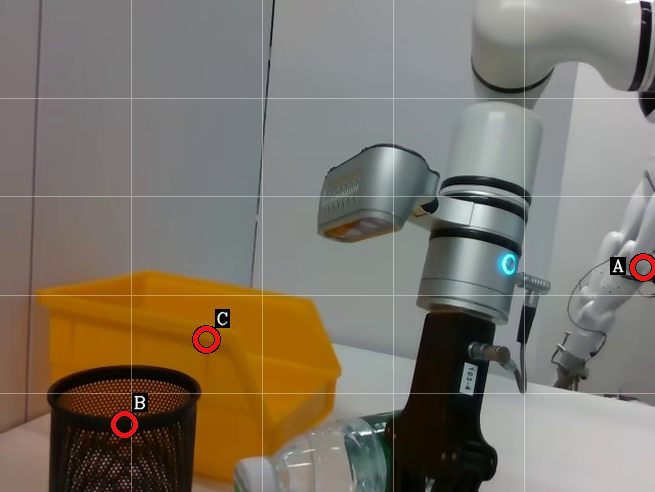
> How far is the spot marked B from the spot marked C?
12.9 cm.
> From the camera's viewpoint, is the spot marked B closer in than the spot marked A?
Yep.
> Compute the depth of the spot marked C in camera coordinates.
44.2 cm.
